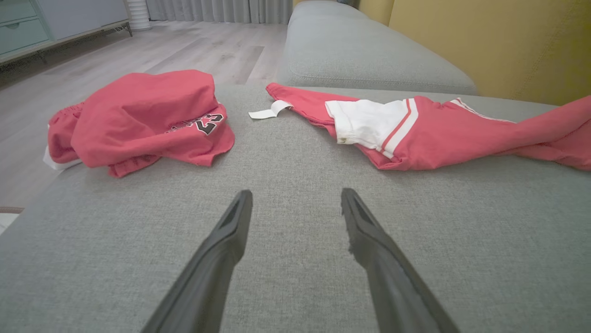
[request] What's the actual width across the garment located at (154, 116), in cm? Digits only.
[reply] 19
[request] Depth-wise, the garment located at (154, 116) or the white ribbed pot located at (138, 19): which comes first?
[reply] garment
